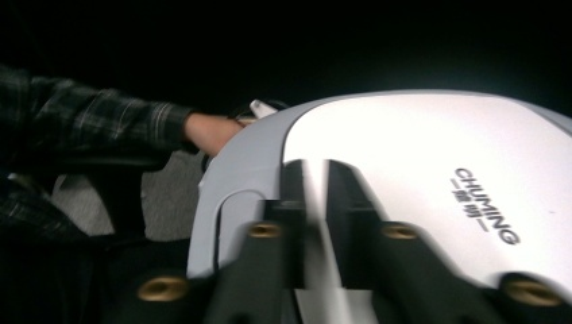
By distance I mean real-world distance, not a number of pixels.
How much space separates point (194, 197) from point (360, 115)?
1167 millimetres

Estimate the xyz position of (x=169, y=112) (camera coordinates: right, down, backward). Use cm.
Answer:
(-16.7, -7.0, -42.0)

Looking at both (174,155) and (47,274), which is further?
(174,155)

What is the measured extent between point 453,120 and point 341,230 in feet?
0.400

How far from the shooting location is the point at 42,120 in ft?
1.354

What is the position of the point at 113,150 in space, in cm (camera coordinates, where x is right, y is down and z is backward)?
(-25.9, -1.7, -44.1)

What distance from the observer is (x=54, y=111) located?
0.416m

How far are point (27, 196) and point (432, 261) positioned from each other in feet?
1.503

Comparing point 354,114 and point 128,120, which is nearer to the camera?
point 354,114

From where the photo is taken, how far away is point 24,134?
411mm

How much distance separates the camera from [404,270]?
0.190ft

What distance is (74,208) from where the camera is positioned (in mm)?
1217

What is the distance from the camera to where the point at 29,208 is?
1.155 feet

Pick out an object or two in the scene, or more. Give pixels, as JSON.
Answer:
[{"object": "white lid panel", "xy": [432, 176]}]

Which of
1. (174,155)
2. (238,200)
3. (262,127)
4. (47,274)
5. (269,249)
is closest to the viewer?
(269,249)

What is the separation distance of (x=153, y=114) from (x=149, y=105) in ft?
0.062

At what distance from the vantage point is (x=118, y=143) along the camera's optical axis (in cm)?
43.1

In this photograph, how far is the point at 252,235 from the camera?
70 millimetres
